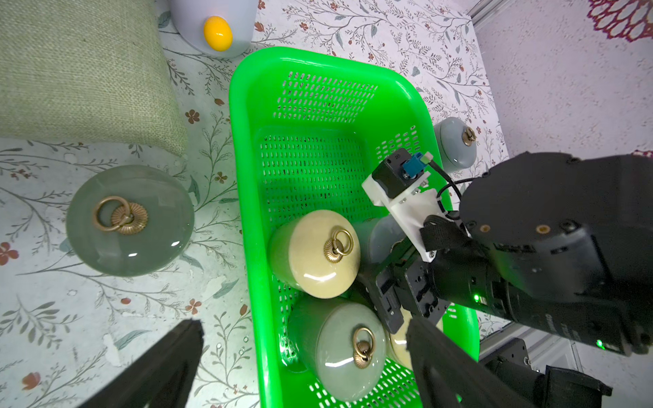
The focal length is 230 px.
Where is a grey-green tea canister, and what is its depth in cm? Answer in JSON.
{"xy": [130, 217], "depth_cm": 15.8}
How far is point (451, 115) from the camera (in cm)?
48.7
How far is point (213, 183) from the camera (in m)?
0.276
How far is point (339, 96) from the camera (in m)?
0.299
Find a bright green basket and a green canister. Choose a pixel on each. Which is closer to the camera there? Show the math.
Bright green basket: at (323, 112), depth ~ 32.1 cm
Green canister: at (336, 335), depth ~ 20.6 cm
Comparison: 20.6 < 32.1
Closer to the camera: green canister
